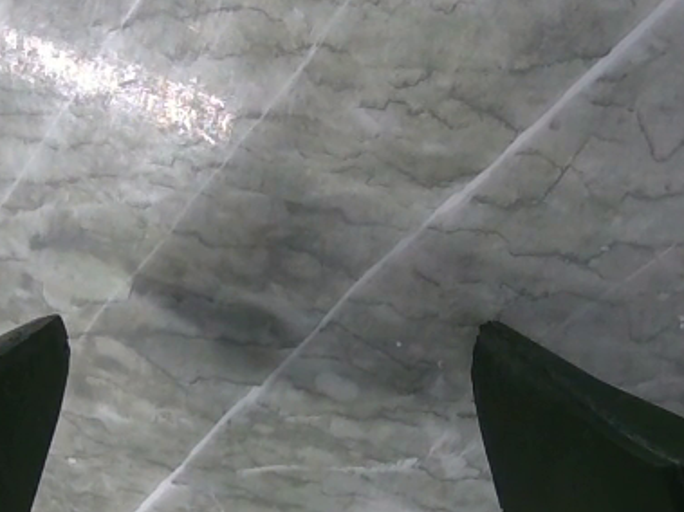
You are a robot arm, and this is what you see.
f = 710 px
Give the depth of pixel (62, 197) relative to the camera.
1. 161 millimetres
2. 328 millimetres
1. 161 millimetres
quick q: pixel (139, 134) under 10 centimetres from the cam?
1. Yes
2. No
2. No
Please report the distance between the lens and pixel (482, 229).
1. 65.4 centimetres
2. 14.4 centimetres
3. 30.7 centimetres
2. 14.4 centimetres
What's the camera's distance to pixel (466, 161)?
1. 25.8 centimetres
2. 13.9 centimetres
2. 13.9 centimetres
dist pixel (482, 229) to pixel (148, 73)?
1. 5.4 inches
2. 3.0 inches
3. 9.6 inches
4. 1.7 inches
2. 3.0 inches
